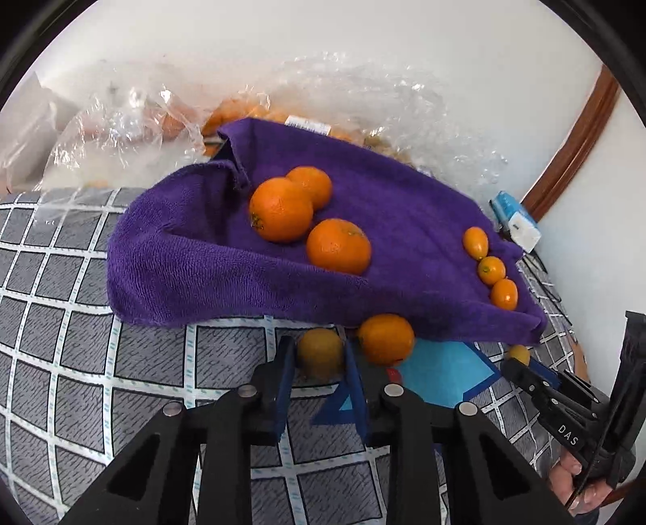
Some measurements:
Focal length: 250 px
> Would pixel column 224, row 267 be farther from the viewpoint than pixel column 423, row 78? (yes/no)
No
> Pixel column 445, row 252 is further than pixel column 284, row 402 by how much? Answer in a sentence.
It's 6.2 in deeper.
> How far do you reckon pixel column 314, row 100 is from pixel column 284, row 402? Answer in a sentence.
That's roughly 13.8 in.
> Depth check: which is nearer the camera, pixel column 376, row 222 or pixel column 399, row 404? Tell me briefly.
Closer: pixel column 399, row 404
> depth of pixel column 314, row 100
Tell me briefly.
Depth: 10.9 in.
> Can you estimate how far pixel column 399, row 404 is from pixel column 445, row 252? Answer in a sentence.
I get 8.3 in.
